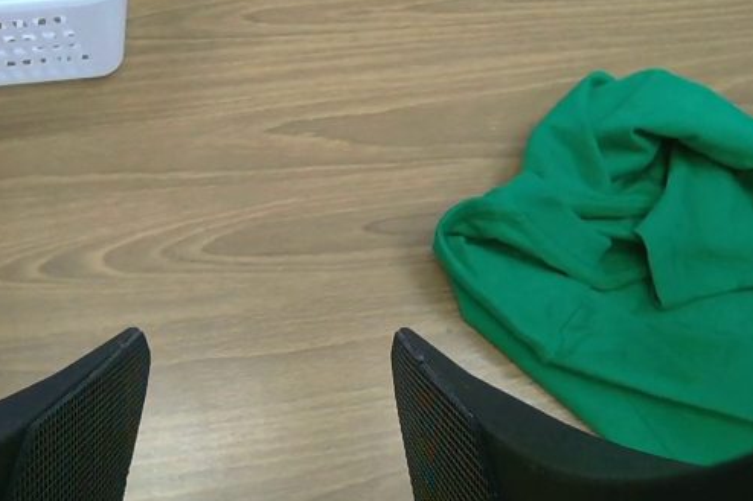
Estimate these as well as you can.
Question: Is the fingertip distance to the green cloth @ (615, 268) shorter than 100 mm?
Answer: no

Question: Camera-to-white basket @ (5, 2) range (mm)? A rough figure will do. Use a full sentence.
Answer: From the lens, the white basket is about 275 mm away.

Question: Left or right: which way must the jaws travel to line up with the white basket? Use a full sentence.
Answer: The white basket lies to the gripper's left.

